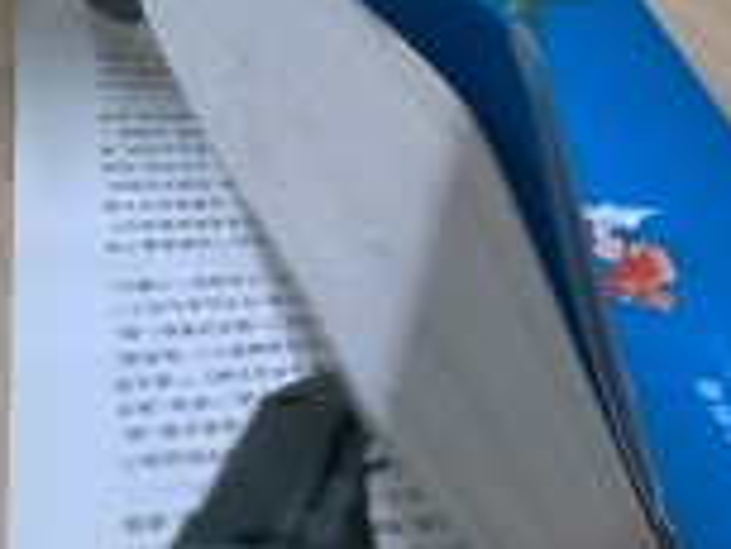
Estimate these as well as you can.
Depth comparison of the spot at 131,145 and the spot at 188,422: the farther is the spot at 131,145.
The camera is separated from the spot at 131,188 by 10 inches.
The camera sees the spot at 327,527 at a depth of 3 inches.
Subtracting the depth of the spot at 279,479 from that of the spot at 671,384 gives 4 inches.
